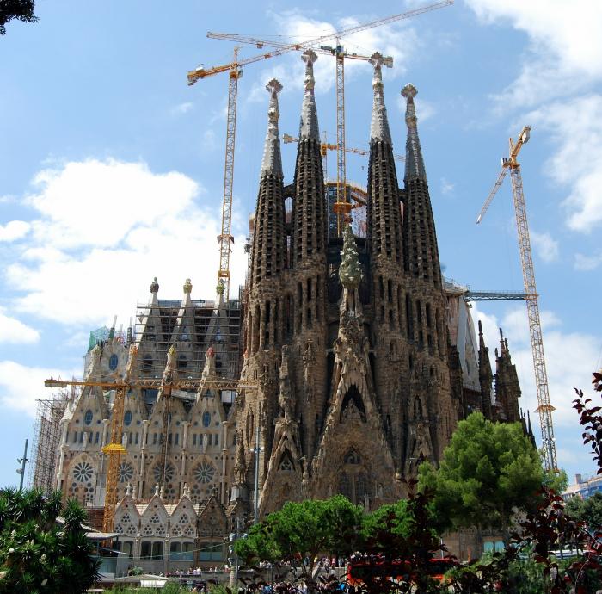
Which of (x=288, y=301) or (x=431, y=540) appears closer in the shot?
(x=431, y=540)

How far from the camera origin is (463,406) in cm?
6094

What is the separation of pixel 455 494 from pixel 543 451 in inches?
218

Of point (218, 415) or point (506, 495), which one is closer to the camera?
point (506, 495)

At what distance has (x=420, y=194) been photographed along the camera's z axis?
60562mm

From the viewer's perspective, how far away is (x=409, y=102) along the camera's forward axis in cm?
6519

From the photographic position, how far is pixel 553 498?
27.5 feet

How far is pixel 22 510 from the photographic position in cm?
2284

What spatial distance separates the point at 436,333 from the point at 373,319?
479cm

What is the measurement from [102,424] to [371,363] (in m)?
23.4

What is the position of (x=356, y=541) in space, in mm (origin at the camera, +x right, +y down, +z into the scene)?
(789, 3481, 10609)

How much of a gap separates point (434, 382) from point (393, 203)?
14764mm

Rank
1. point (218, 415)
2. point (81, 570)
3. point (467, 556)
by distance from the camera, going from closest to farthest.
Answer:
point (81, 570) → point (467, 556) → point (218, 415)

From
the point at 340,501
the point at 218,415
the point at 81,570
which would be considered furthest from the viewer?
the point at 218,415

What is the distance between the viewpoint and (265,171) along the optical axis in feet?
202

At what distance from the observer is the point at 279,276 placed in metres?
57.1

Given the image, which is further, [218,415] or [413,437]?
[218,415]

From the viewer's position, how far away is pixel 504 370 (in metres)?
65.9

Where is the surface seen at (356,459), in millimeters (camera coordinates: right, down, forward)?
(3806, 11122, 51156)

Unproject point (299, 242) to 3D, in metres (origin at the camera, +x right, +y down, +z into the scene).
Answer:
(-0.10, -4.22, 57.62)

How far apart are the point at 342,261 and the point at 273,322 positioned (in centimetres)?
692

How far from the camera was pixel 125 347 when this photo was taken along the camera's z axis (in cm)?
7050

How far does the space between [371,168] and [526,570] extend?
1864 inches
